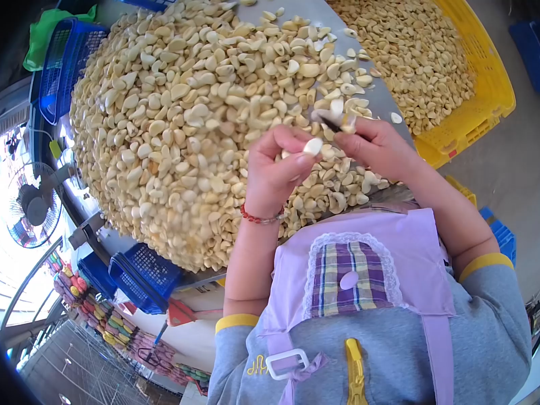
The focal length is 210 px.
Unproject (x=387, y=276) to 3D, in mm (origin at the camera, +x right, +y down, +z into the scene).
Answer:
(108, 70, 163)

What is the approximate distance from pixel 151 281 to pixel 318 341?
54.4cm

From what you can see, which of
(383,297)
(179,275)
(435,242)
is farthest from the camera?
(179,275)

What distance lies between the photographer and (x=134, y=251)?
1.751 feet

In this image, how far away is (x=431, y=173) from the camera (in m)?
0.199

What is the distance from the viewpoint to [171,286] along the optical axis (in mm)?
580

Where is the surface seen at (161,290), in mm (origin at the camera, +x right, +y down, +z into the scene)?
(-337, 264, 533)

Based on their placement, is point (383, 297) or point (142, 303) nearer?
point (383, 297)

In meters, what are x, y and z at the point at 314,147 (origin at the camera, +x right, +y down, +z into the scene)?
(0.043, -0.055, 0.198)

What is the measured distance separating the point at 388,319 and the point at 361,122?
0.209 m

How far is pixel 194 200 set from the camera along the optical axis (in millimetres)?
387

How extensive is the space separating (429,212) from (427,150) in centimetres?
29.7

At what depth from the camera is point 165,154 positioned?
12.61 inches

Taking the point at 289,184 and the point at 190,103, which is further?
the point at 190,103

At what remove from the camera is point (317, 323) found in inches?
6.87

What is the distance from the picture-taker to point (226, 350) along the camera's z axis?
23.8cm

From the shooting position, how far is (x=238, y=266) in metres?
0.318

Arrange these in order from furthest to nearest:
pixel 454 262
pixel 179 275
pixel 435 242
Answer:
pixel 179 275 → pixel 454 262 → pixel 435 242

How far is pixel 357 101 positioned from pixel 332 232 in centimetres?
21.8

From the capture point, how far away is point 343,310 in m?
0.143

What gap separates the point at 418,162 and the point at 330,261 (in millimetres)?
158

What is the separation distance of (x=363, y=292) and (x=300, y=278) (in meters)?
0.068
